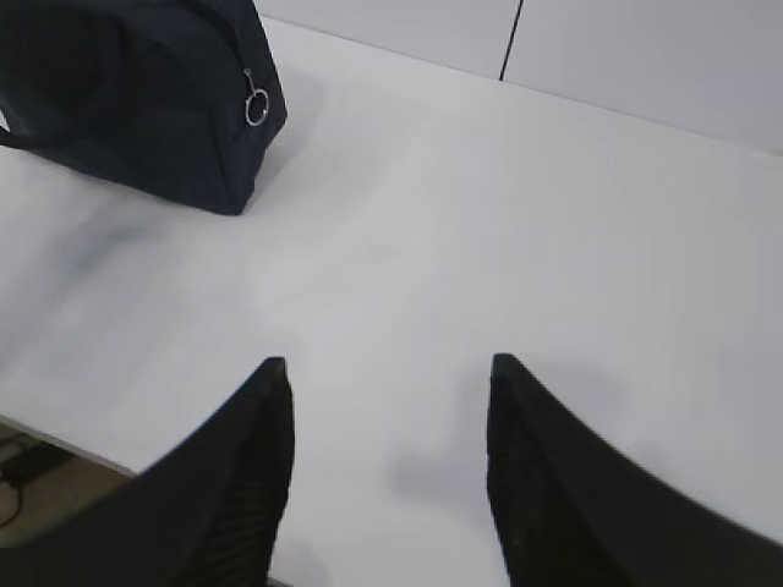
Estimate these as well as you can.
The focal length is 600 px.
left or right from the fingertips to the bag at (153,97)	left
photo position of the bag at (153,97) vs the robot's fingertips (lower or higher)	higher
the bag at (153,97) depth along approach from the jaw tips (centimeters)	35.5
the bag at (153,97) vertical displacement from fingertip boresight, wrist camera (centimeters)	0.7 up
